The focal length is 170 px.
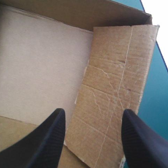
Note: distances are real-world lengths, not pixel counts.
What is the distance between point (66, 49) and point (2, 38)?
0.11m

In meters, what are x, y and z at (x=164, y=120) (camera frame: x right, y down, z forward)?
(0.139, 0.064, 0.299)

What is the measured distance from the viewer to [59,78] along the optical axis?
29.4 cm

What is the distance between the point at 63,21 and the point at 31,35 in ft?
0.19

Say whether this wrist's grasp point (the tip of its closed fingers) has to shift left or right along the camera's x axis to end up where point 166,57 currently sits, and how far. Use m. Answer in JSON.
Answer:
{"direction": "right", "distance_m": 0.167}

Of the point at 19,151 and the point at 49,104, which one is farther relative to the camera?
the point at 49,104

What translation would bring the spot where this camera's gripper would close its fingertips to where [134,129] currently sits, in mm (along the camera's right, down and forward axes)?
(20, -2, -31)

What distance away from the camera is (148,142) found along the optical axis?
7.9cm

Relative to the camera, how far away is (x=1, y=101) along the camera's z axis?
30.0 cm

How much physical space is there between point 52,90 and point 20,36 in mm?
105

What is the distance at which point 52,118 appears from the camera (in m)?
0.10

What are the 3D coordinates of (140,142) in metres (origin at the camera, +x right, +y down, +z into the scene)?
(0.027, 0.028, 0.084)

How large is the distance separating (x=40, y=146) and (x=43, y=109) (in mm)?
228

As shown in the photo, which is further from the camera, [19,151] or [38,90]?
[38,90]

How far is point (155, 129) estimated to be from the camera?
29.9cm

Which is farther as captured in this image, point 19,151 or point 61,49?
point 61,49

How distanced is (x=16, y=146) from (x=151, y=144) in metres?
0.06

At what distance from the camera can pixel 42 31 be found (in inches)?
11.44

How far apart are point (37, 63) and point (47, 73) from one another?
23 mm

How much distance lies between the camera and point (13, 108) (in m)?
0.30

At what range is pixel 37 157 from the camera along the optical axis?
68 mm

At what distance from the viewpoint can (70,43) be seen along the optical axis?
0.953ft

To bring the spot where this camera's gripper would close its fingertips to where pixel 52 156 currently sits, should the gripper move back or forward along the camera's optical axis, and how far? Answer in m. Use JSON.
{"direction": "back", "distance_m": 0.031}

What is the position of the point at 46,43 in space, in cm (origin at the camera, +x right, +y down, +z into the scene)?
(-6.3, -6.9, 29.2)

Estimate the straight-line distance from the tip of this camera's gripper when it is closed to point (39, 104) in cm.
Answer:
19.2
